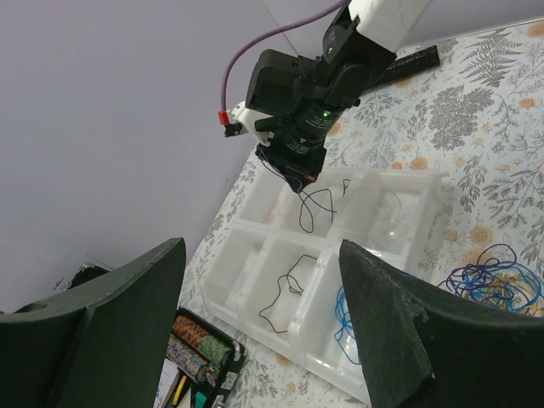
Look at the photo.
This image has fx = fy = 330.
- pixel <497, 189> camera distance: 19.5 inches
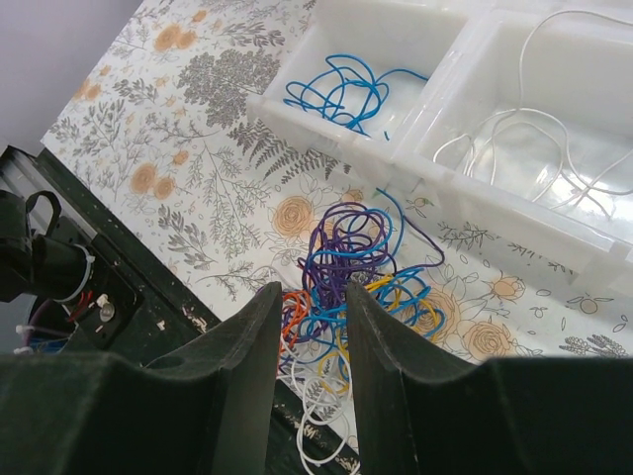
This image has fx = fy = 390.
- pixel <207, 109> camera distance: 17.7 inches
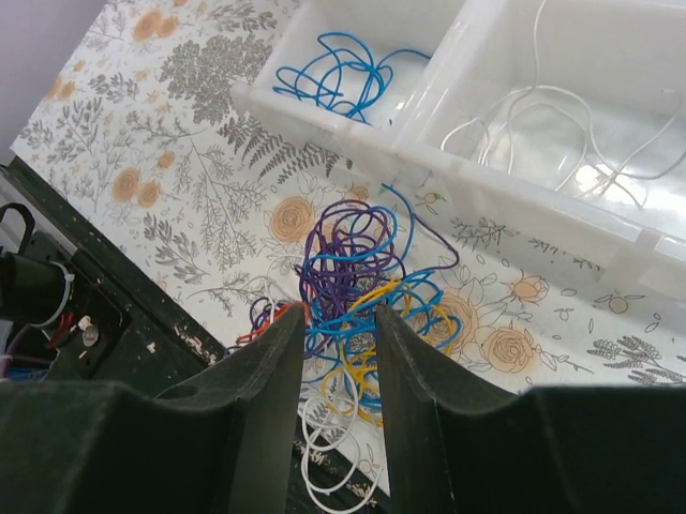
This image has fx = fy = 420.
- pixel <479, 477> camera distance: 1.9 inches
